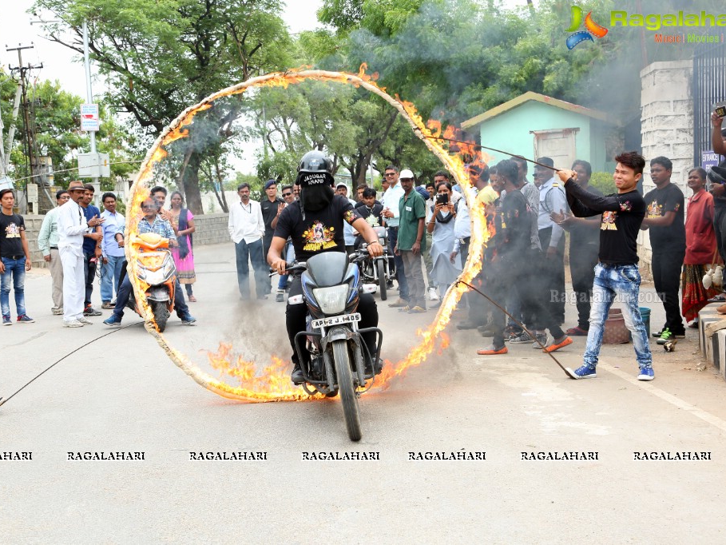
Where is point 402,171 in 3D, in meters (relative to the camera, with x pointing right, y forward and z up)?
(0.60, 12.07, 1.51)

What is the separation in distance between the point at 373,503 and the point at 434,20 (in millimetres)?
15937

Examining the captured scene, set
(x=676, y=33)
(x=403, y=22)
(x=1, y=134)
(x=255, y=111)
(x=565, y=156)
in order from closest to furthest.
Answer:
(x=255, y=111), (x=676, y=33), (x=403, y=22), (x=565, y=156), (x=1, y=134)

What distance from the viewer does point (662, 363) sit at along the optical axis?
8.03 m

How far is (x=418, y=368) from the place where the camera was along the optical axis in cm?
779

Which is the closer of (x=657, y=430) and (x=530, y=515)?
(x=530, y=515)

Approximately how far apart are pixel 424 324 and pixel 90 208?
6177 millimetres

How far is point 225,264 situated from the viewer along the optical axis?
21416mm

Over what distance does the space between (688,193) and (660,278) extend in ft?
17.3

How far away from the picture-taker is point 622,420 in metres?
5.84

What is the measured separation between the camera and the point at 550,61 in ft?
78.9

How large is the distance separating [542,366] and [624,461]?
10.3 feet

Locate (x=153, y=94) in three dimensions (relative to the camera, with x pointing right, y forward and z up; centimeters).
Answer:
(-734, 2816, 623)

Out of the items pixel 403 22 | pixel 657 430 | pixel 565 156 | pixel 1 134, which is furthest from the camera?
pixel 1 134

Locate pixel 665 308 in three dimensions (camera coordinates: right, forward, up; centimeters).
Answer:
(328, 882, -39)

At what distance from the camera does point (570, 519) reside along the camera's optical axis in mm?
4033

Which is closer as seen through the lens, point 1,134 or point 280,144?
point 280,144

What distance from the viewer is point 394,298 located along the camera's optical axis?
1439 cm

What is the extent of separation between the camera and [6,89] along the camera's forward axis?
3597cm

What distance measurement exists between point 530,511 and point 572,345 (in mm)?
5203

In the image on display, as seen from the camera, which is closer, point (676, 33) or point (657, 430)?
point (657, 430)

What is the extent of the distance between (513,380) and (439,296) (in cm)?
577

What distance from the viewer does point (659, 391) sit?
6.79 meters
